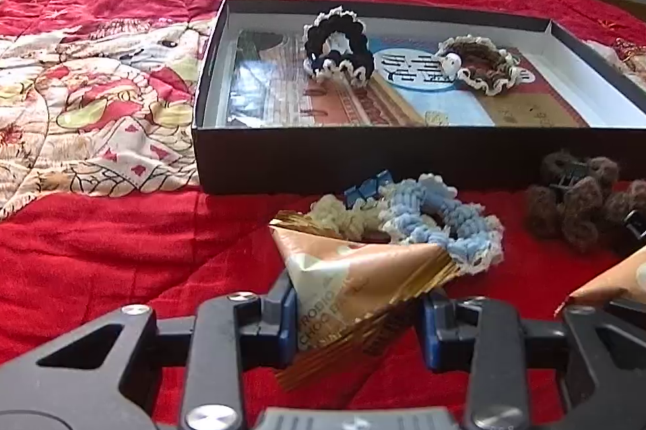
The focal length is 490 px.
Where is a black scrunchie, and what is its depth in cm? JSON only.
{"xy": [342, 20], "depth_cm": 36.5}
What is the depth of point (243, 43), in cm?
39.6
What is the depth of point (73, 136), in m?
0.28
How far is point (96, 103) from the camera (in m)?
0.31
